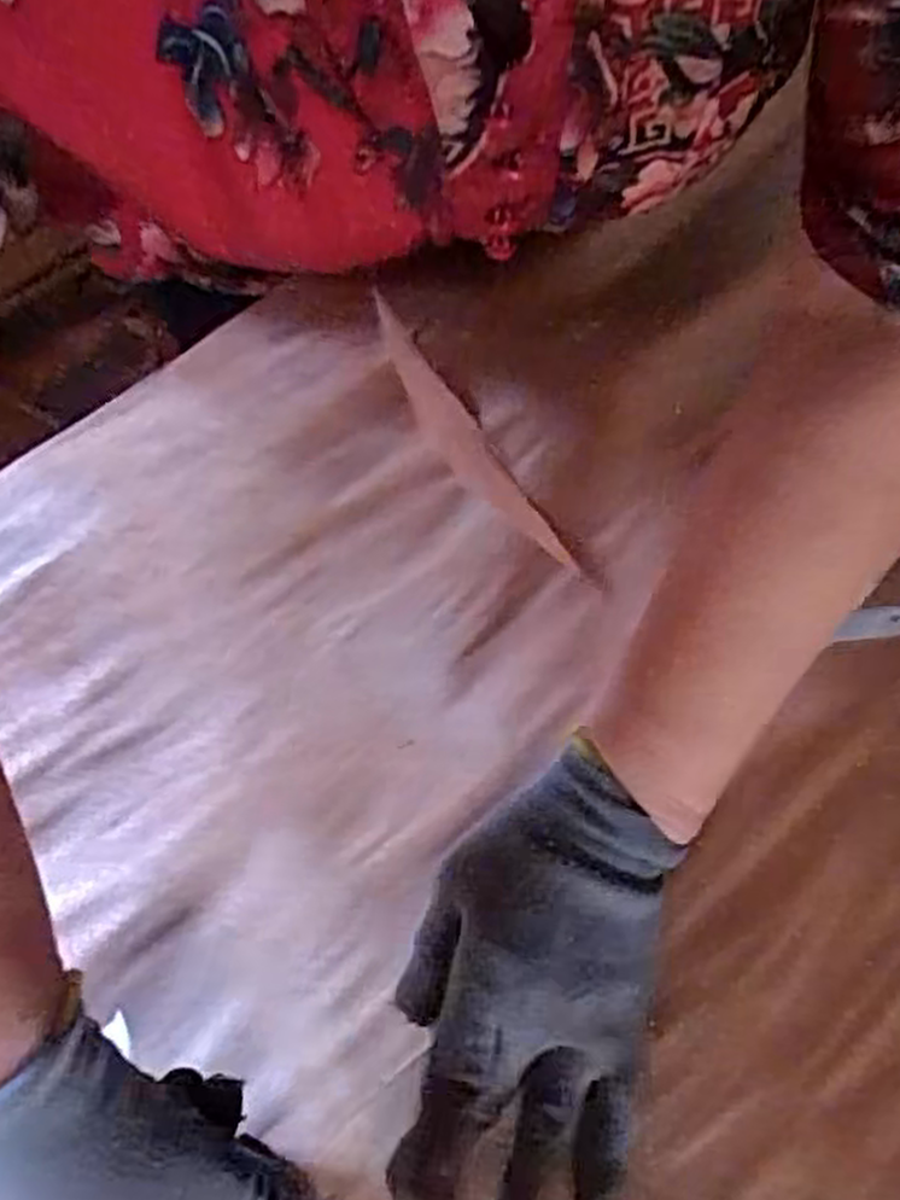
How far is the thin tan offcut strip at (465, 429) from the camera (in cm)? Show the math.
Edges: (373, 289), (587, 578)
True size ~ 17.1 cm
Size in the image = sqrt((587 - 373)**2 + (578 - 289)**2) = 360 px
Focal length ~ 940 px
Depth = focal length * true size / size in the image = 940 * 17.1 / 360 = 44.7 cm
